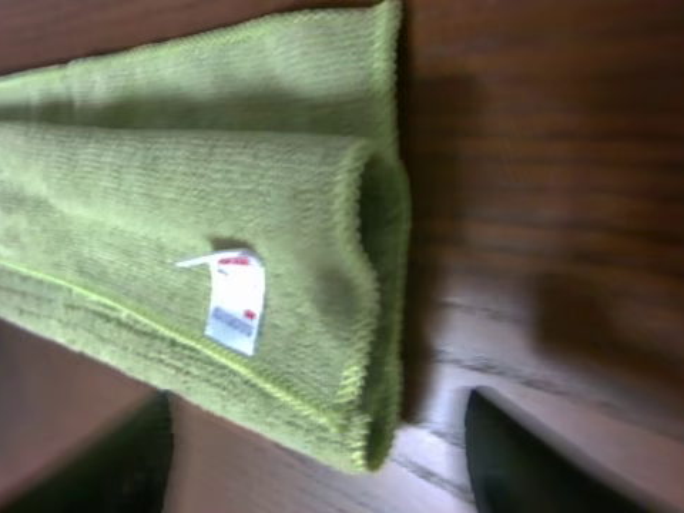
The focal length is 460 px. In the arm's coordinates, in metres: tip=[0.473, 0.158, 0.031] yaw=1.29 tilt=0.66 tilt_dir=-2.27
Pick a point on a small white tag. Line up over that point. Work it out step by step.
Small white tag: pixel (235, 265)
Where the gripper would land: (375, 376)
Offset right in the picture ≈ -0.041 m
Offset up in the picture ≈ 0.024 m
Picture right, in the arm's axes = (cos(yaw), sin(yaw)) = (cos(1.29), sin(1.29)) = (0.277, 0.961)
Picture up, in the arm's axes = (-sin(yaw), cos(yaw)) = (-0.961, 0.277)
Move = offset right * picture right + offset up * picture up = -0.041 * (0.277, 0.961) + 0.024 * (-0.961, 0.277) = (-0.034, -0.033) m
Goal = tip + move = (0.473, 0.158) + (-0.034, -0.033) = (0.439, 0.125) m
Distance to move = sqrt((-0.034)^2 + (-0.033)^2) = 0.047 m
Lined up before the move (within 0.02 m)? 0.047 >= 0.02, so no
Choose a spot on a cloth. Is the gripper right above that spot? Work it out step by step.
Cloth: pixel (96, 168)
Where the gripper would land: (375, 376)
Offset right in the picture ≈ -0.095 m
Offset up in the picture ≈ 0.052 m
Picture right, in the arm's axes = (cos(yaw), sin(yaw)) = (cos(1.29), sin(1.29)) = (0.277, 0.961)
Picture up, in the arm's axes = (-sin(yaw), cos(yaw)) = (-0.961, 0.277)
Move = offset right * picture right + offset up * picture up = -0.095 * (0.277, 0.961) + 0.052 * (-0.961, 0.277) = (-0.076, -0.077) m
Goal = tip + move = (0.473, 0.158) + (-0.076, -0.077) = (0.397, 0.081) m
Distance to move = sqrt((-0.076)^2 + (-0.077)^2) = 0.108 m
Lined up (within 0.02 m)? 0.108 >= 0.02, so no
